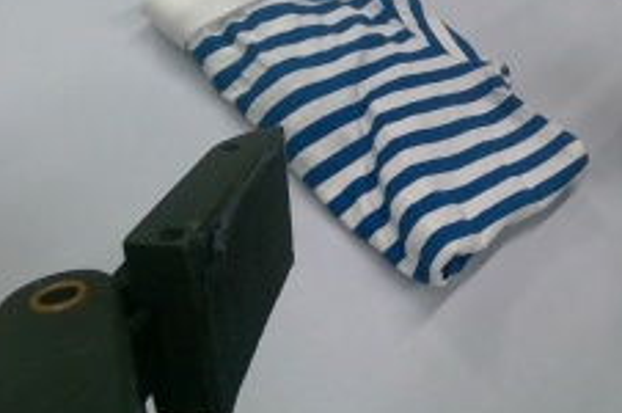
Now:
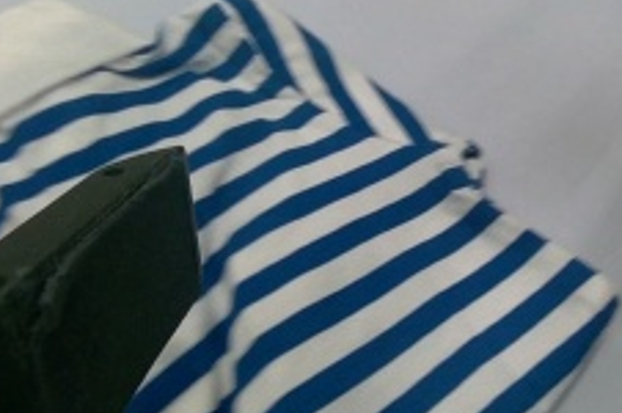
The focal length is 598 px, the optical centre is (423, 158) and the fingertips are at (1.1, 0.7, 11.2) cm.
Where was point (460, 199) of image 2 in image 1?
[498, 94]
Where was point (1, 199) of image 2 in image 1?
[247, 51]
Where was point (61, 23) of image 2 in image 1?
out of view
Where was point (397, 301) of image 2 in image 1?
[462, 140]
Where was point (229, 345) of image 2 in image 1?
[373, 145]
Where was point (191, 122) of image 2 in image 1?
[343, 27]
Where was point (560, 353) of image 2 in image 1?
[552, 179]
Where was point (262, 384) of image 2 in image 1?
[395, 161]
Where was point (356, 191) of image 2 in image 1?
[437, 81]
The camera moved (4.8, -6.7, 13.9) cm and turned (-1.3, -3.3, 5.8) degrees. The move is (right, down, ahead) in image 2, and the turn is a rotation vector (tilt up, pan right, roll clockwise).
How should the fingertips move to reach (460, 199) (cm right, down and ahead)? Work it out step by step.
In image 1: (498, 94)
Lens distortion: small
Corrected for the turn = (498, 94) rotated by (1.3, 3.3, -5.8) degrees = (526, 71)
Disparity in y = 71 - 199 = -128 px
Pixels from centre = 71 - 158 = -87 px
Depth = (focal length * move down - pixels from centre * move ahead) / disparity = (598 * (-6.7) - (-87) * 13.9) / (-128) = (-4006.6 - (-1209.3)) / (-128) = -2797.3 / (-128) = 21.9 cm
Right of the camera = (x - centre x) * depth / focal length = (460 - 423) * 21.9 / 598 = 1.4 cm
Down from the camera = (y - centre y) * depth / focal length = (199 - 158) * 21.9 / 598 = 1.5 cm
From the fingertips = (right, down, depth) - fingertips = (1.4, 1.5, 21.9) - (1.1, 0.7, 11.2) = (0.3, 0.8, 10.7) cm
Between the fingers? no
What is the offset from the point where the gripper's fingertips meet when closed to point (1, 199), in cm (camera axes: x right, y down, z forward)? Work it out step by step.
In image 1: (247, 51)
Lens distortion: small
Corrected for the turn = (247, 51) rotated by (1.3, 3.3, -5.8) degrees = (273, 55)
Disparity in x = 273 - 1 = 272 px
Pixels from centre = 273 - 423 = -150 px
Depth = (focal length * move right - pixels from centre * move ahead) / disparity = (598 * 4.8 - (-150) * 13.9) / 272 = (2870.4 - (-2085)) / 272 = 4955.4 / 272 = 18.2 cm
Right of the camera ≈ -13.0 cm
Down from the camera ≈ 1.3 cm
From the fingertips = (right, down, depth) - fingertips = (-13.0, 1.3, 18.2) - (1.1, 0.7, 11.2) = (-14.1, 0.6, 7.0) cm
Between the fingers? no
